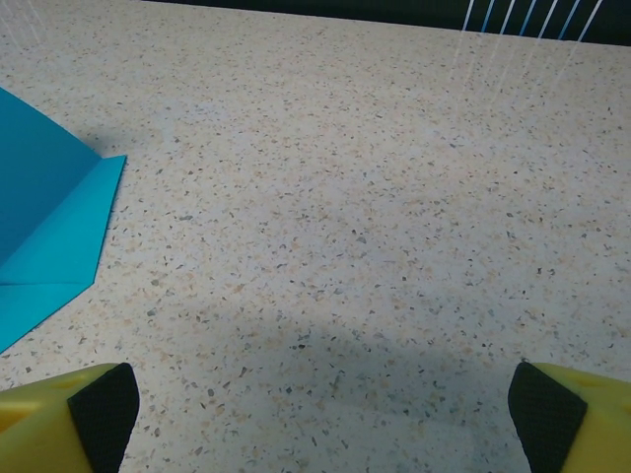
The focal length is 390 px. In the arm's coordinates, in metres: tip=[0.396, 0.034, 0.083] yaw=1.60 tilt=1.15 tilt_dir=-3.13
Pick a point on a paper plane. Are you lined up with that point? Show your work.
Paper plane: at (44, 227)
Going straight down, the gripper lands at: (318, 450)
Error right in the picture ≈ -0.155 m
Error up in the picture ≈ 0.112 m
Picture right, in the arm's axes = (cos(yaw), sin(yaw)) = (cos(1.60), sin(1.60)) = (-0.029, 1.000)
Picture up, in the arm's axes = (-sin(yaw), cos(yaw)) = (-1.000, -0.029)
Move = error right × picture right + error up × picture up = -0.155 × (-0.029, 1.000) + 0.112 × (-1.000, -0.029) = (-0.108, -0.158) m
New position = tip + move = (0.396, 0.034) + (-0.108, -0.158) = (0.288, -0.124) m
Length of the move = √((-0.108)² + (-0.158)²) = 0.191 m
Lined up (within 0.02 m)? 0.191 ≥ 0.02, so no
